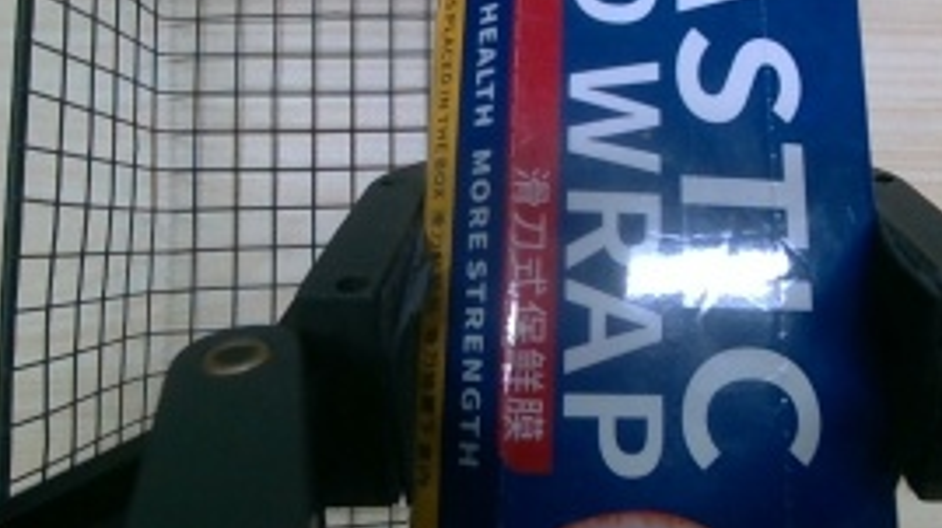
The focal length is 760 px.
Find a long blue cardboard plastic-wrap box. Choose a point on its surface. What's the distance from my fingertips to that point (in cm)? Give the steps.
Where the fingertips would meet: pixel (622, 218), depth ≈ 11.4 cm
Long blue cardboard plastic-wrap box: pixel (653, 452), depth ≈ 8.0 cm
Forward = object depth - fingertip depth = 8.0 - 11.4 = -3.4 cm
Right of the fingertips ≈ 0.0 cm
Down from the fingertips ≈ 2.3 cm
Total distance = sqrt(forward^2 + right^2 + down^2) = sqrt((-3.4)^2 + 0.0^2 + 2.3^2) = 4.1 cm
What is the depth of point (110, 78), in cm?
25.1
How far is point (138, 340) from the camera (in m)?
0.246
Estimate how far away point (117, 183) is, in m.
0.249
